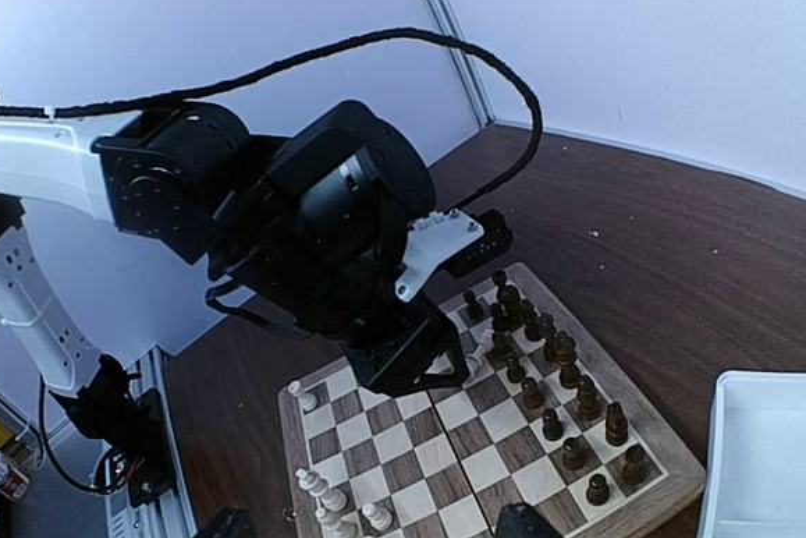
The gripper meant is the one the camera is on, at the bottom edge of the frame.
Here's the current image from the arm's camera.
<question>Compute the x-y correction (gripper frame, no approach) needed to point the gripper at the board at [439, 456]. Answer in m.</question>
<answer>It's 0.05 metres right and 0.18 metres down in the gripper's frame.</answer>
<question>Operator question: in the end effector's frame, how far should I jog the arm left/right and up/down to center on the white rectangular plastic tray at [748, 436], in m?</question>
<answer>Move 0.27 metres right and 0.11 metres down.</answer>
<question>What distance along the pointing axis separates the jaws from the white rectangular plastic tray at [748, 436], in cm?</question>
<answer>Approximately 12 centimetres.</answer>
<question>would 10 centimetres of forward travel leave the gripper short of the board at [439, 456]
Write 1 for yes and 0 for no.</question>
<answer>1</answer>
